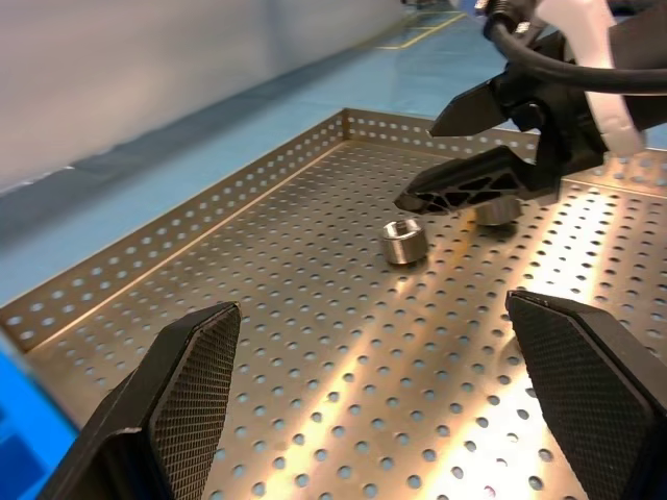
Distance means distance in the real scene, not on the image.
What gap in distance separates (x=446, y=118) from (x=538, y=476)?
8.66 inches

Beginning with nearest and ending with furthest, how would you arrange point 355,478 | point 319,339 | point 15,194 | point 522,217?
1. point 355,478
2. point 319,339
3. point 522,217
4. point 15,194

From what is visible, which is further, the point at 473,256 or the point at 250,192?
the point at 250,192

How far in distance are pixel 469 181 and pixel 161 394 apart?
0.671 feet

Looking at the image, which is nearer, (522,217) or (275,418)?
(275,418)

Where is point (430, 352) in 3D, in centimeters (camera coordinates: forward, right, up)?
(26.7, 6.3, -6.5)

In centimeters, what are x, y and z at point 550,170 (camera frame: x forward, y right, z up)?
(20.8, 11.1, 4.2)

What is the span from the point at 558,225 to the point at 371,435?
0.792 ft

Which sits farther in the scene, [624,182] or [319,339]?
[624,182]

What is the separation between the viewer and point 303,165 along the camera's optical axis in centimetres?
48.9

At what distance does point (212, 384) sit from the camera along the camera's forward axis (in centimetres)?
8.4

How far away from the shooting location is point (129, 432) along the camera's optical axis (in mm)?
58

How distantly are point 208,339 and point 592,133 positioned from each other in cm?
19.8

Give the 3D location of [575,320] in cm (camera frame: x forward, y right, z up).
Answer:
(7.8, 4.6, -1.3)

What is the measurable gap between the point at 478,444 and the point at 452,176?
0.486ft

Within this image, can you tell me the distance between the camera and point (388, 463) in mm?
219

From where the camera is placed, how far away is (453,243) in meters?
0.35

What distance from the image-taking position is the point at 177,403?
68mm

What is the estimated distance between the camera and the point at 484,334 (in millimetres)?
271

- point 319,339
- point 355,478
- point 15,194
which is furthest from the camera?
point 15,194

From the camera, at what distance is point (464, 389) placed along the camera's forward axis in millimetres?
245

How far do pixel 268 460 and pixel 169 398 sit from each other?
184 mm

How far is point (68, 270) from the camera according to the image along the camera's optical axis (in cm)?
31.1
